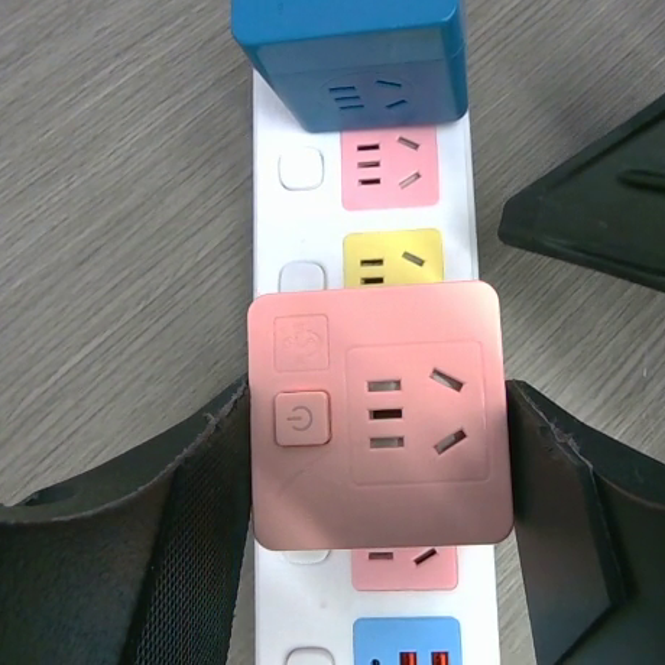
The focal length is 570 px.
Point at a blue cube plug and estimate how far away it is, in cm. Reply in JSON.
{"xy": [362, 49], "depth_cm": 15.1}
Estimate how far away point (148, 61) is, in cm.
23.0
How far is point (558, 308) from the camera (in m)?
0.24
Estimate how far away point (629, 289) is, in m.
0.25
